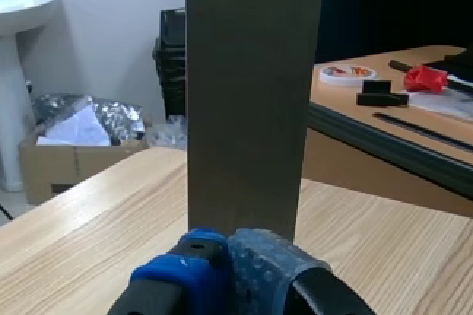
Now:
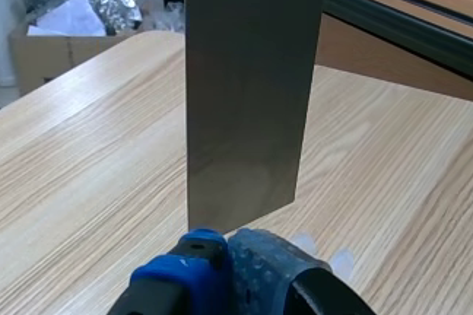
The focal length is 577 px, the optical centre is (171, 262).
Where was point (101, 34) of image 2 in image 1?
[106, 143]
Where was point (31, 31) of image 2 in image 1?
[40, 141]
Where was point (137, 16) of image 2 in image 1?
[141, 128]
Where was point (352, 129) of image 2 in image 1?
[343, 240]
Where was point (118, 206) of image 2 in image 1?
hidden
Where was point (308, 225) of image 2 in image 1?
out of view
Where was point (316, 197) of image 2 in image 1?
hidden
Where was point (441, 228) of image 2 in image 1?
out of view
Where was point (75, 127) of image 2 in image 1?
[82, 238]
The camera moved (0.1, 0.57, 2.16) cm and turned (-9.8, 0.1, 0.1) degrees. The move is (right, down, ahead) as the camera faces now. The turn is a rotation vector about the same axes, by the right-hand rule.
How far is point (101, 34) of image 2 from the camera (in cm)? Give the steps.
Match in image 1: (106, 143)
Lens distortion: small
Corrected for the turn = (106, 143) rotated by (9.8, -0.1, -0.1) degrees = (101, 35)
Disparity in y = 35 − 34 = 1 px, too small to triangulate
Estimated depth ≈ 205.6 cm
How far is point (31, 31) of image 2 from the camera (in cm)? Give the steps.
Match in image 1: (40, 141)
Lens distortion: small
Corrected for the turn = (40, 141) rotated by (9.8, -0.1, -0.1) degrees = (32, 33)
Disparity in y = 33 − 31 = 2 px, too small to triangulate
Estimated depth ≈ 207.1 cm
